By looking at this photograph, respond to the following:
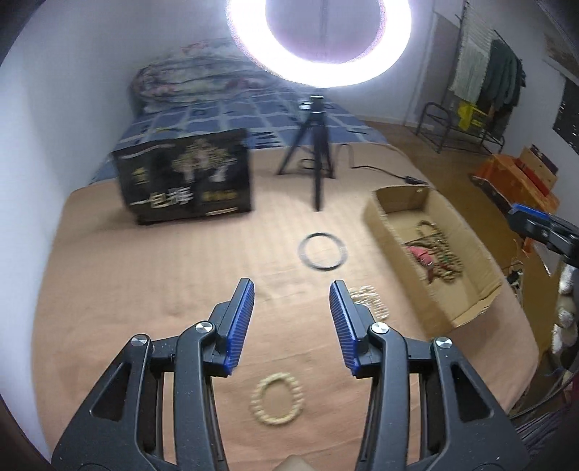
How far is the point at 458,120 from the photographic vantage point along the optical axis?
144.7cm

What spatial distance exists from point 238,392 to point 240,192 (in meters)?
0.291

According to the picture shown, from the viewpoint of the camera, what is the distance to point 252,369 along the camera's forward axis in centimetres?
21.9

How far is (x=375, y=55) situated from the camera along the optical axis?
0.823 ft

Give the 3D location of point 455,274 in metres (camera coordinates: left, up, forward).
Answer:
(-0.292, -0.082, 0.310)

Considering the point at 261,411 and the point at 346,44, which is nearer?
the point at 261,411

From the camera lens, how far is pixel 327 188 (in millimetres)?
459

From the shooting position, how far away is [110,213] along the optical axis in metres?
0.354

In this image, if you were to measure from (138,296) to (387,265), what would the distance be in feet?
1.271

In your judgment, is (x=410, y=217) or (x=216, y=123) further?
(x=216, y=123)

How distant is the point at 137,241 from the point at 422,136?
2.252m

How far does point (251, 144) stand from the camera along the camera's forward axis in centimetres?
59.4

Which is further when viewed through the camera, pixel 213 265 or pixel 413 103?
pixel 413 103

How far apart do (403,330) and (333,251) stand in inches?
6.43

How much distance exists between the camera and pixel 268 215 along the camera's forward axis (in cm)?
39.0

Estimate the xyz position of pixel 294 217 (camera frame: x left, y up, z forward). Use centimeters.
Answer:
(-0.8, 1.8, 39.0)

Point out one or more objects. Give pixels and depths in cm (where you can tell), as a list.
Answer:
- pearl necklace [368,300]
- black printed box [184,178]: 32.1 cm
- thin dark bangle [321,250]
- cream bead bracelet [277,399]

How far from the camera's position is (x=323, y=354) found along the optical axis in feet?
0.778
